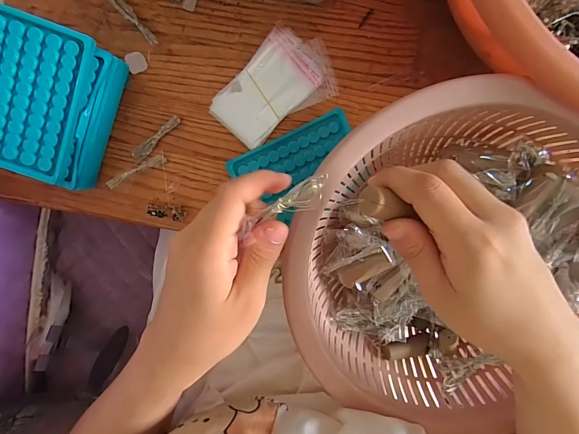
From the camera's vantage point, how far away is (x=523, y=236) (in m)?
0.163

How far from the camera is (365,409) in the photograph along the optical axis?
0.270 metres

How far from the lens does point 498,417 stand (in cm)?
29.3

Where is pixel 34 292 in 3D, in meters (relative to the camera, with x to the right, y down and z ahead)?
(-0.345, 0.103, 0.456)

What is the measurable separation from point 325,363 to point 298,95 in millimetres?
254

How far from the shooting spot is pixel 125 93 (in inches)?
13.66

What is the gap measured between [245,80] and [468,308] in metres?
0.285

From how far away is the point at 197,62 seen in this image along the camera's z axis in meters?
0.346

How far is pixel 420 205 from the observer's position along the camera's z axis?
0.167 metres

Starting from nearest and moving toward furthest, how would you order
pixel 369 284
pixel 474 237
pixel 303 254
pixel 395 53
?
pixel 474 237 < pixel 303 254 < pixel 369 284 < pixel 395 53

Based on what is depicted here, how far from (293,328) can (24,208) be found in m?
0.382

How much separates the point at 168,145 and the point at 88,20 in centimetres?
14.7

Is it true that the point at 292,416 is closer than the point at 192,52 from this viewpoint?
Yes

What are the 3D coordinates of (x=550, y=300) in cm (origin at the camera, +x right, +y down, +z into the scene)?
(13.4, 4.3, 17.3)

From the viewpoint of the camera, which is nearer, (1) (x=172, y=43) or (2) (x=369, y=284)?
(2) (x=369, y=284)

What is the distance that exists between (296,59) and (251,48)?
0.047 metres

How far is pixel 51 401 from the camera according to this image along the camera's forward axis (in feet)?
1.437

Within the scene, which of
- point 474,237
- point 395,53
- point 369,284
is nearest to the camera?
point 474,237

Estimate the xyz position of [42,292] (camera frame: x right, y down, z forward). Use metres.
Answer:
(-0.340, 0.105, 0.462)

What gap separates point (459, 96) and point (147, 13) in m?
0.306

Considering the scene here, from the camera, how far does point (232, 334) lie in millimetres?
186

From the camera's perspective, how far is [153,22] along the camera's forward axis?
340 mm

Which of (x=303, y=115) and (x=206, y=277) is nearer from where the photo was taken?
(x=206, y=277)
